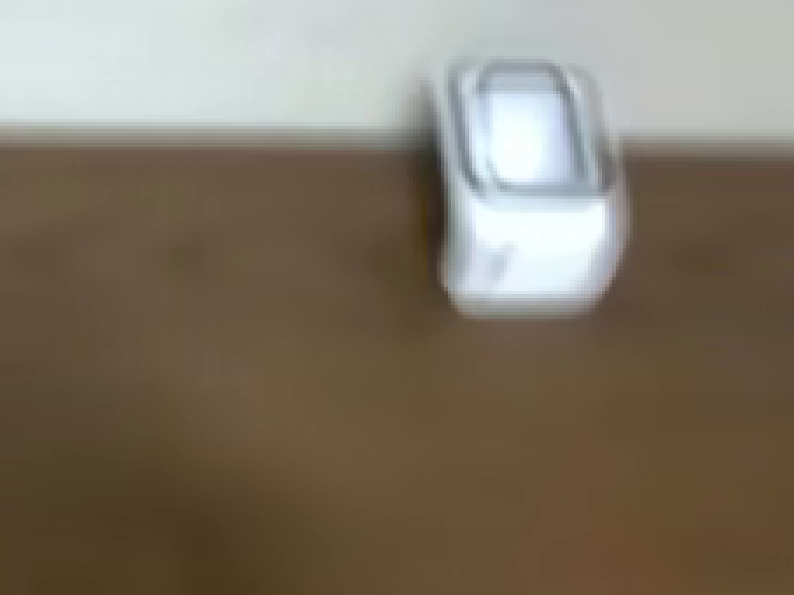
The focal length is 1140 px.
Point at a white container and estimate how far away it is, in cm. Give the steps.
Location: (536, 176)
Edges: (528, 66), (537, 314)
Span in the image = √((537 − 528)² + (314 − 66)²) = 248 px
Real span ≈ 14.3 cm
Depth = focal length × real span / span in the image = 1140 × 14.3 / 248 = 65.7 cm
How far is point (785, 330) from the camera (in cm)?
66.2
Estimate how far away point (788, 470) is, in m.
0.600
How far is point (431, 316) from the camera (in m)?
0.646
